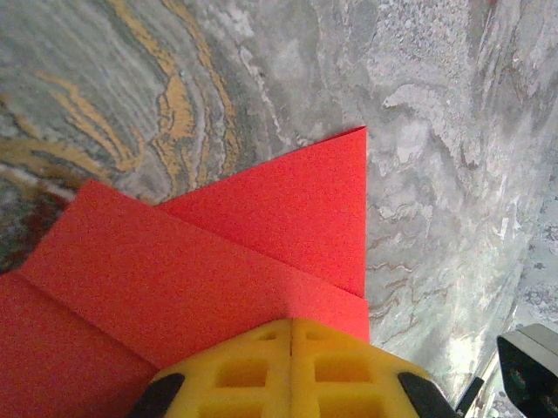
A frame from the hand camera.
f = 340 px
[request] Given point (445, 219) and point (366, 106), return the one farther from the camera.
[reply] Point (445, 219)
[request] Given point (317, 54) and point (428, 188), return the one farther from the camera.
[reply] Point (428, 188)
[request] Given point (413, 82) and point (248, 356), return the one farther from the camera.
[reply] Point (413, 82)
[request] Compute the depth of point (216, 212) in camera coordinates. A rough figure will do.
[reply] 67 mm
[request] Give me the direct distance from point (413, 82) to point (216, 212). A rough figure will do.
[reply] 83 mm
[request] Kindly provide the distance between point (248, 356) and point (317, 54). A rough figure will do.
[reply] 67 mm
